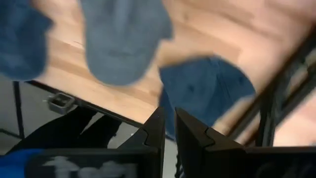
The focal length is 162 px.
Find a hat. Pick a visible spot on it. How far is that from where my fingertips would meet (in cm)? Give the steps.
Where the fingertips would meet: pixel (172, 116), depth ≈ 10.9 cm
Hat: pixel (205, 91), depth ≈ 35.6 cm
Ahead = object depth − fingertip depth = 35.6 − 10.9 = 24.7 cm
Right of the fingertips ≈ 9.6 cm
Down from the fingertips ≈ -1.3 cm
Total distance = √(ahead² + right² + down²) = √(24.7² + 9.6² + (-1.3)²) = 26.5 cm
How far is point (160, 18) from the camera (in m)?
0.273
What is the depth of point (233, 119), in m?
0.394
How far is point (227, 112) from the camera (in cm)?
38.2
